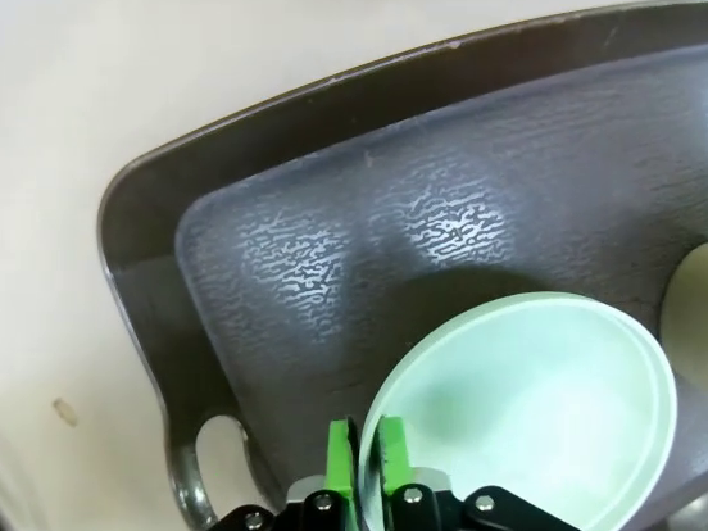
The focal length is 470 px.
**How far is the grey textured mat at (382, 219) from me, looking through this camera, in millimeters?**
Roughly 165 millimeters from the viewpoint.

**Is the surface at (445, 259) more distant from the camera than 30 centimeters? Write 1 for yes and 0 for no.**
0

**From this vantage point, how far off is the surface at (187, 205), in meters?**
It's 0.157 meters away.

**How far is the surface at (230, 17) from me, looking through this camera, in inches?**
I'd estimate 6.0 inches.

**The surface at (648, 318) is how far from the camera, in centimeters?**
The depth is 18.8 centimeters.

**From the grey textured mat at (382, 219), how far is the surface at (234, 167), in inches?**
Looks like 2.2 inches.

